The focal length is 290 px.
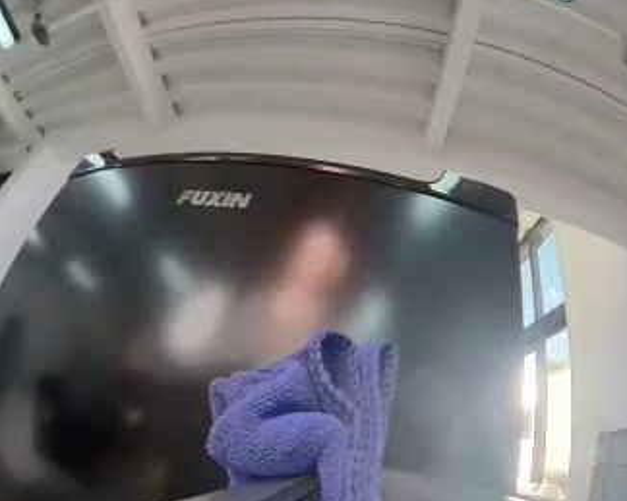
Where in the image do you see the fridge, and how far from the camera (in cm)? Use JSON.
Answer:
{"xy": [204, 329], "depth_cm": 14.1}

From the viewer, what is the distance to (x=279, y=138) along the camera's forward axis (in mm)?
1983

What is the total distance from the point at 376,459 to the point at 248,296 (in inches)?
3.97

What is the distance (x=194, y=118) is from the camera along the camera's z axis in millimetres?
2159

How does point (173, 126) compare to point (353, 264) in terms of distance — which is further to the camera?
point (173, 126)

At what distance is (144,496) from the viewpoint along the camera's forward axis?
96 millimetres

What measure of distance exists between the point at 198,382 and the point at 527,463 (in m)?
4.416

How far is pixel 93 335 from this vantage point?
146 millimetres

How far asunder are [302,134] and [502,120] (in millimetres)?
1267

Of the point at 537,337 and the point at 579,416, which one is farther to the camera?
the point at 537,337

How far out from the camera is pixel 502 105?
1553mm

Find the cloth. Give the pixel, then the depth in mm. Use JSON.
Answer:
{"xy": [349, 496], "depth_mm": 69}

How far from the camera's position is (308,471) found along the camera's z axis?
8.2 cm

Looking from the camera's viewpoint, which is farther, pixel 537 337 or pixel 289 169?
pixel 537 337

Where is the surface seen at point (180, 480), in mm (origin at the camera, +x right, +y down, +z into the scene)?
(-64, 99, 101)

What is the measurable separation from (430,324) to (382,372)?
0.052m

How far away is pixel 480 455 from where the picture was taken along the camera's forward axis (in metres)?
0.097

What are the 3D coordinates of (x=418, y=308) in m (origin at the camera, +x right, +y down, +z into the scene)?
(0.054, 0.029, 0.142)

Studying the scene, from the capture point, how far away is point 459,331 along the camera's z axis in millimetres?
134
